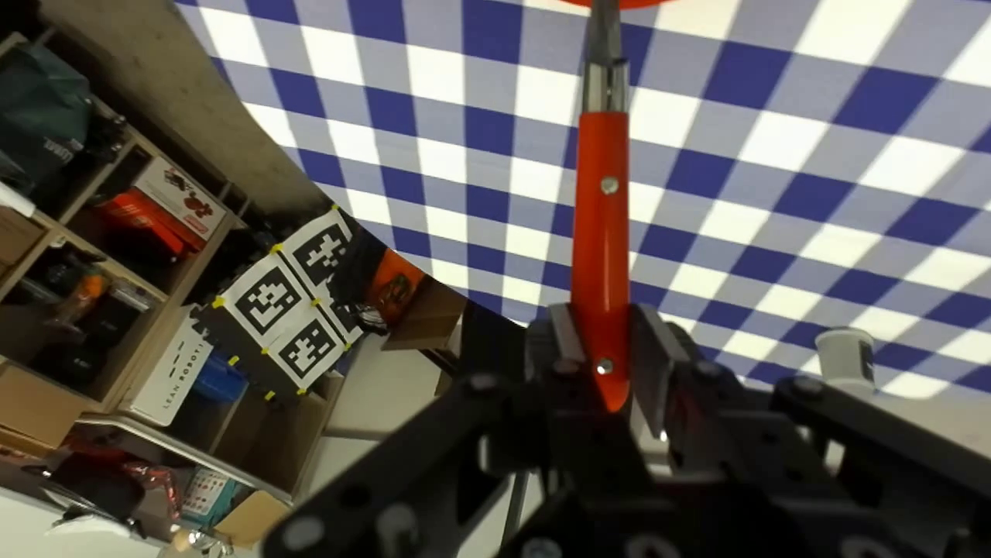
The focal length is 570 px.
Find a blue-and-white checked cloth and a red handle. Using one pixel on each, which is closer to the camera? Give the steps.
Blue-and-white checked cloth: pixel (810, 107), depth ~ 35.9 cm
Red handle: pixel (600, 258), depth ~ 15.2 cm
Compare the depths: 15.2 < 35.9
Answer: red handle
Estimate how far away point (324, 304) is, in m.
2.018
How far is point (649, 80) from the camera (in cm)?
37.4
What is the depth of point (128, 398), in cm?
171.1
